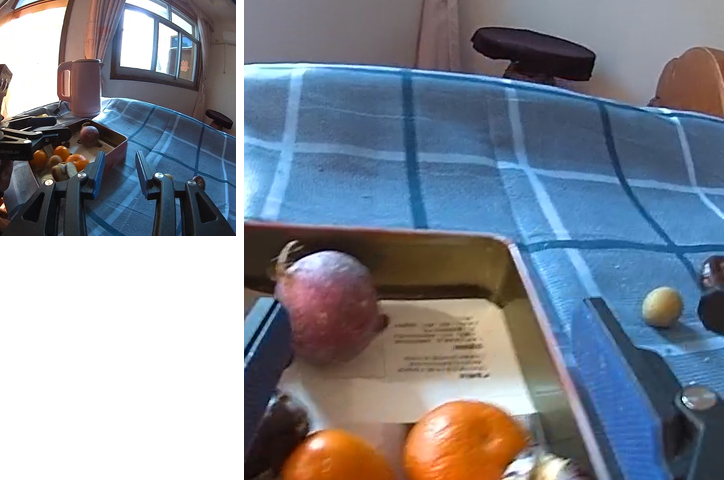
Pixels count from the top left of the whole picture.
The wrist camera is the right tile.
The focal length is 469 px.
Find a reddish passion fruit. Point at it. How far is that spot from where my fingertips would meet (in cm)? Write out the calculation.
Where the fingertips would meet: pixel (427, 304), depth ~ 13.1 cm
Reddish passion fruit: pixel (332, 306), depth ~ 18.9 cm
Forward = object depth - fingertip depth = 18.9 - 13.1 = 5.8 cm
Right of the fingertips ~ -4.0 cm
Down from the fingertips ~ 1.7 cm
Distance = sqrt(forward**2 + right**2 + down**2) = sqrt(5.8**2 + (-4.0)**2 + 1.7**2) = 7.2 cm
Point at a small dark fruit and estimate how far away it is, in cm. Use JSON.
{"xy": [718, 271], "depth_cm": 28.3}
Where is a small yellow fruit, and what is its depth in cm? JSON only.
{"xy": [662, 306], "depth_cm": 25.4}
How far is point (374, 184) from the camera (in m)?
0.37
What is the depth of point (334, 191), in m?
0.35
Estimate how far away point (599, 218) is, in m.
0.36
